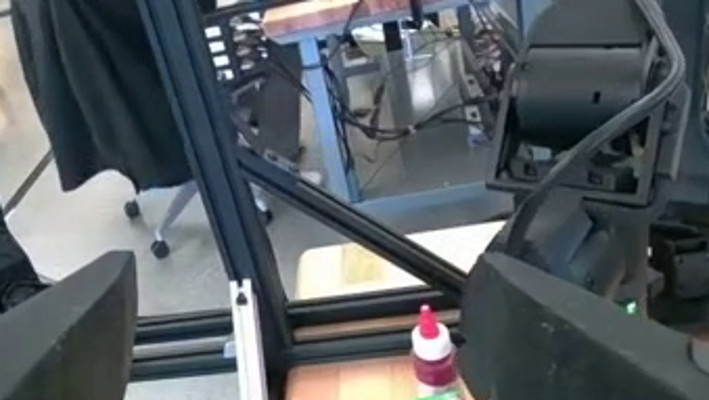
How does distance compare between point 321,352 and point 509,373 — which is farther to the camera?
point 321,352

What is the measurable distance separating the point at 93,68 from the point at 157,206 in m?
0.946

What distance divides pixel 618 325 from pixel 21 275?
2.134ft

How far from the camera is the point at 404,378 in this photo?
627 millimetres

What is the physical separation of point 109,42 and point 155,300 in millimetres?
858

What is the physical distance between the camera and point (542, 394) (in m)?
0.092

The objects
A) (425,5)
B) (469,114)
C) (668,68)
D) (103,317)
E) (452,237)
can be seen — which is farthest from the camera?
(469,114)

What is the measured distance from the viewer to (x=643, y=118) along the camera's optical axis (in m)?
0.332

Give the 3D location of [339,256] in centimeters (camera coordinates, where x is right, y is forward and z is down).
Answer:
(-2.0, 80.3, 6.5)

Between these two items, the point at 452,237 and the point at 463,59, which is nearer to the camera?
the point at 452,237

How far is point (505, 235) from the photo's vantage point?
1.035 feet

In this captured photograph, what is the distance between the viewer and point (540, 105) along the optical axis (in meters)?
0.349

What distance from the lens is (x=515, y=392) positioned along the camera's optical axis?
9.8cm

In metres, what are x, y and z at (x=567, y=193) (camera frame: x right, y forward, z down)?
(0.099, 0.340, -0.004)

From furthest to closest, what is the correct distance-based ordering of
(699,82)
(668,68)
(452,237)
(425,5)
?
(425,5), (452,237), (699,82), (668,68)

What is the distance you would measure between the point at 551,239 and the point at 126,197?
2.804 metres

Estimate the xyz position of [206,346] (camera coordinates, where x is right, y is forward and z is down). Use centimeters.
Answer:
(-15.2, 68.2, 14.8)

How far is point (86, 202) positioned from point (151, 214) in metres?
0.437

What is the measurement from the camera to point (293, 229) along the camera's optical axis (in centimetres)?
226.8

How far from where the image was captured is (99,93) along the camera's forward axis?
76.64 inches

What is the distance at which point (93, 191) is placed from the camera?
9.850 ft

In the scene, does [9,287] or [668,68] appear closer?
[668,68]

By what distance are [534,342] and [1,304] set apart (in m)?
0.632
